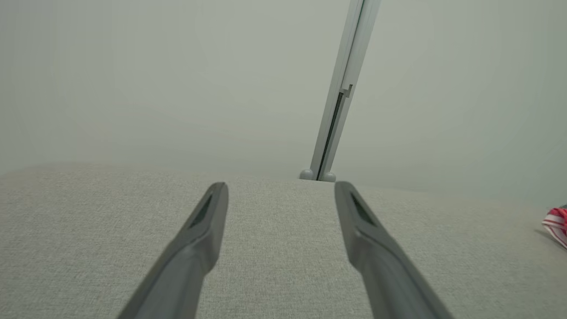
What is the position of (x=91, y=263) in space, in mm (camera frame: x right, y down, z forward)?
(-171, 92, 232)

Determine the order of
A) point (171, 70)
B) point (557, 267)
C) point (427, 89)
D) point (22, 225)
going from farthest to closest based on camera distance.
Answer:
point (427, 89) > point (171, 70) > point (557, 267) > point (22, 225)

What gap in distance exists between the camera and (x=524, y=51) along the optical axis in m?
0.711

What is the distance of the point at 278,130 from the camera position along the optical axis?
0.737m

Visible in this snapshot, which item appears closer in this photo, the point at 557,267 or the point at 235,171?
the point at 557,267

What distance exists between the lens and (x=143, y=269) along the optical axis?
9.17 inches

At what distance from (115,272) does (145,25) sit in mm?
570

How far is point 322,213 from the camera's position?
360 millimetres

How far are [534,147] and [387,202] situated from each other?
2.530ft

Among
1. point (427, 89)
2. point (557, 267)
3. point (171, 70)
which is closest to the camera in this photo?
point (557, 267)

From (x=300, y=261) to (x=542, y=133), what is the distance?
0.998 metres

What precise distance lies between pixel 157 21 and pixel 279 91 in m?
0.315

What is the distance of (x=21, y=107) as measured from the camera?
0.637 metres

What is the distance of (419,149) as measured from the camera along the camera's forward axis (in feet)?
2.625

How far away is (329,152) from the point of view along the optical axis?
2.558ft

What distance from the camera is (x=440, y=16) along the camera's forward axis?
660 mm

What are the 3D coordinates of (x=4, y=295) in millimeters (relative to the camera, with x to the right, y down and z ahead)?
(-215, 104, 193)

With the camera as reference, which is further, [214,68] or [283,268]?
[214,68]

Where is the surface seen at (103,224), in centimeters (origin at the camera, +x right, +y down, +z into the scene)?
(-19.0, 6.9, 27.9)

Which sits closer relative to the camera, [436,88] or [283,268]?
[283,268]

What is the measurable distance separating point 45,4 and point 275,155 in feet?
2.014

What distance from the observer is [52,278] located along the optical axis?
0.212m

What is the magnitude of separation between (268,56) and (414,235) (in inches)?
20.16
